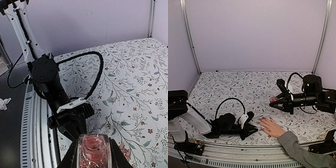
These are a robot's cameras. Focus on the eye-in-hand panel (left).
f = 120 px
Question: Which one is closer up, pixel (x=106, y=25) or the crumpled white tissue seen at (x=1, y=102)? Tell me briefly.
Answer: The closer one is the crumpled white tissue seen at (x=1, y=102).

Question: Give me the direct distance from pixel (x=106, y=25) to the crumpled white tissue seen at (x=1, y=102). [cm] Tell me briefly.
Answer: It comes to 72.3 cm.

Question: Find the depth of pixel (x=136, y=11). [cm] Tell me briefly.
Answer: It's about 63.8 cm away.

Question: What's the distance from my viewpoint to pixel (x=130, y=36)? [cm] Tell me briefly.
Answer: It's about 76.8 cm away.

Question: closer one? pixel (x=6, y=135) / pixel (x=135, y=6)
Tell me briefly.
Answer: Pixel (x=6, y=135) is closer.

